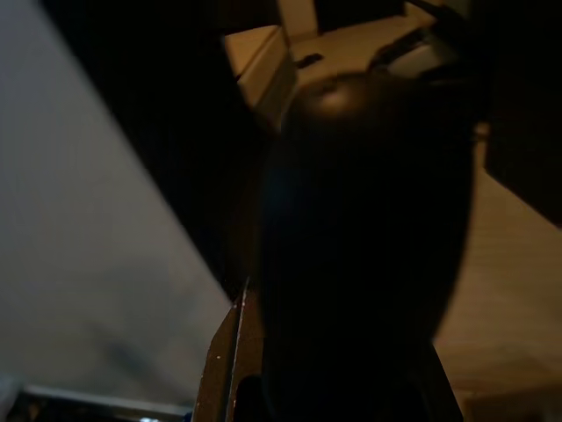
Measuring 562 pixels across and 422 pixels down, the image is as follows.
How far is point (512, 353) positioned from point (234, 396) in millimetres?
983

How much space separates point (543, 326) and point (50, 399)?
47.81 inches

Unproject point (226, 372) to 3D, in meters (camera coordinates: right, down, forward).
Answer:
(-0.010, 0.031, 0.066)

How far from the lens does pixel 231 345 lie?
0.230 ft

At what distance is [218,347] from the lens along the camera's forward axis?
0.072 m

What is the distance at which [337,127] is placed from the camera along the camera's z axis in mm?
68

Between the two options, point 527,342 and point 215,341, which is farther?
point 527,342

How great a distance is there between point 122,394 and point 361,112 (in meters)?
0.953

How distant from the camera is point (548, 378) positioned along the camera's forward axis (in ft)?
2.567

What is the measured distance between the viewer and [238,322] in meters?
0.075

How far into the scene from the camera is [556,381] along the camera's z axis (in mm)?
777

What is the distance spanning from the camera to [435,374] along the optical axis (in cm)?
6.7

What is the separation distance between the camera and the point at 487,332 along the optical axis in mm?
852

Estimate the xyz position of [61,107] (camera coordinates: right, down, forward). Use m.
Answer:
(-0.167, -0.075, 0.274)

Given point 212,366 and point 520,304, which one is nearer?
point 212,366

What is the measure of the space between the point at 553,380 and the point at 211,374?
1003mm

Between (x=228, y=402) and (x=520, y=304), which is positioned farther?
(x=520, y=304)

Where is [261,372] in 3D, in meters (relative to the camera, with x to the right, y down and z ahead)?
(-0.003, 0.031, 0.066)

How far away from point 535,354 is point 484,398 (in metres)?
0.157

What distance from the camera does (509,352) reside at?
0.821 meters
